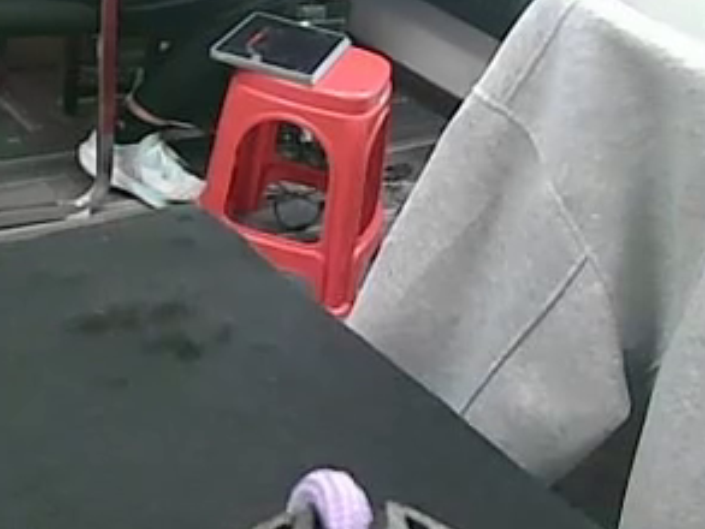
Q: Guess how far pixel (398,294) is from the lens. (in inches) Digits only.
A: 34
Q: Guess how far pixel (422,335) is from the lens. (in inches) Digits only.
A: 34
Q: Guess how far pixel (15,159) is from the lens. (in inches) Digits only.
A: 93
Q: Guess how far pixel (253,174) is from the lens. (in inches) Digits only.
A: 84
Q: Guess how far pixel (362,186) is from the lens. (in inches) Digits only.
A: 78
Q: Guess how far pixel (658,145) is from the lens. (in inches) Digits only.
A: 28
